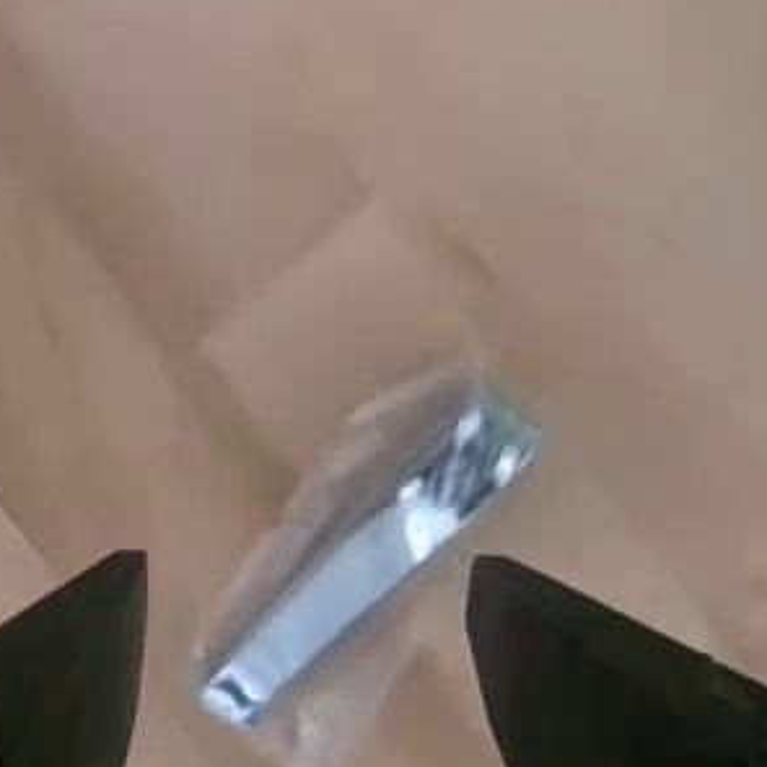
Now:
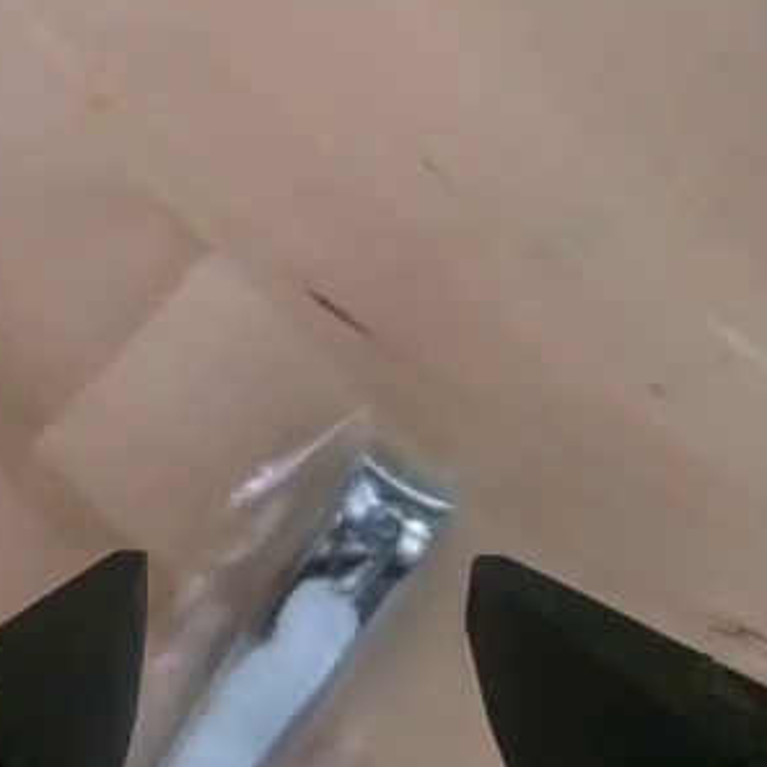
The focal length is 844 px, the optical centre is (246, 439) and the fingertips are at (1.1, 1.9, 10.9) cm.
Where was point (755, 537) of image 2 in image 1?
out of view
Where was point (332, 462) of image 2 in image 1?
[444, 392]
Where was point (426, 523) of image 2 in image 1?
[520, 452]
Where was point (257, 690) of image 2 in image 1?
[352, 572]
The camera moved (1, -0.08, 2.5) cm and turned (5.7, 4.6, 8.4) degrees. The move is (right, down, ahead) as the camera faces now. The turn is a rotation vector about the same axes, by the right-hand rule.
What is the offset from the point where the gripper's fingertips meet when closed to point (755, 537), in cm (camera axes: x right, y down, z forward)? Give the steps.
Same point in image 1: out of view, so can't triangulate
Depth ≈ 12.0 cm
Right of the camera = (x - centre x) * depth / focal length = (755 - 246) * 12.0 / 844 = 7.2 cm
Down from the camera = (y - centre y) * depth / focal length = (537 - 439) * 12.0 / 844 = 1.4 cm
From the fingertips = (right, down, depth) - fingertips = (7.2, 1.4, 12.0) - (1.1, 1.9, 10.9) = (6.1, -0.5, 1.1) cm
If I closed now, would that point be between the fingertips? no
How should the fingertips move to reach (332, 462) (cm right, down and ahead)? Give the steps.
Same point in image 1: (444, 392)
Lens distortion: small
Corrected for the turn = (444, 392) rotated by (-5.7, -4.6, -8.4) degrees = (371, 453)
Parallax in x = 371 - 332 = 39 px
Pixels from centre = 371 - 246 = 125 px
Depth = (focal length * move right - pixels from centre * move ahead) / parallax = (844 * 1 - 125 * 2.5) / 39 = (844 - 312.5) / 39 = 531.5 / 39 = 13.6 cm
Right of the camera = (x - centre x) * depth / focal length = (332 - 246) * 13.6 / 844 = 1.4 cm
Down from the camera = (y - centre y) * depth / focal length = (462 - 439) * 13.6 / 844 = 0.4 cm
From the fingertips = (right, down, depth) - fingertips = (1.4, 0.4, 13.6) - (1.1, 1.9, 10.9) = (0.3, -1.5, 2.7) cm
If I closed now, would that point be between the fingertips? no
